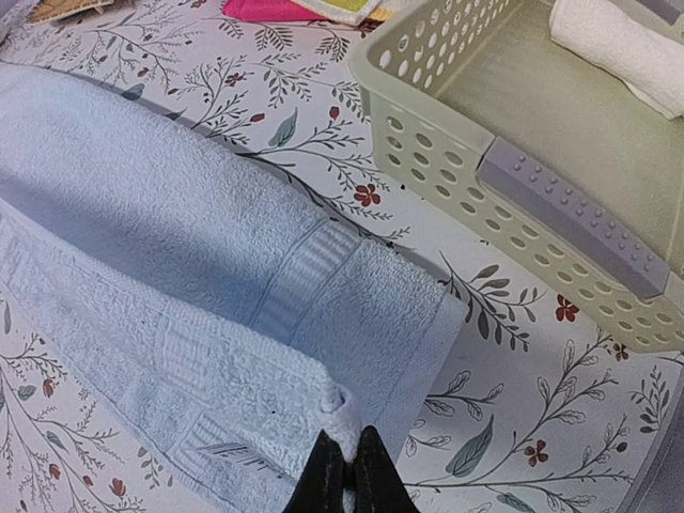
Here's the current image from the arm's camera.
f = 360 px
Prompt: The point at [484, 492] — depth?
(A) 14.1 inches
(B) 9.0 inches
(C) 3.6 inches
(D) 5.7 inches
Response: (D) 5.7 inches

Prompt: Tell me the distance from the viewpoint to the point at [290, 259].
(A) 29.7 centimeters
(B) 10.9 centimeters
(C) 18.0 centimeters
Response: (C) 18.0 centimeters

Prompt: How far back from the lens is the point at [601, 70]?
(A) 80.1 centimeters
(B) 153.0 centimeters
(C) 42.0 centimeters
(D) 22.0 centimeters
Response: (D) 22.0 centimeters

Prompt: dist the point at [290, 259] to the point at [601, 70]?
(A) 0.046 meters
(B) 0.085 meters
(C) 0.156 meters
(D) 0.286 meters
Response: (D) 0.286 meters

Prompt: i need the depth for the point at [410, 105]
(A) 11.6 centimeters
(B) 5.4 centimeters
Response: (A) 11.6 centimeters

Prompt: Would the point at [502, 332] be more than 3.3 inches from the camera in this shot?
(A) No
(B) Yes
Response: (B) Yes

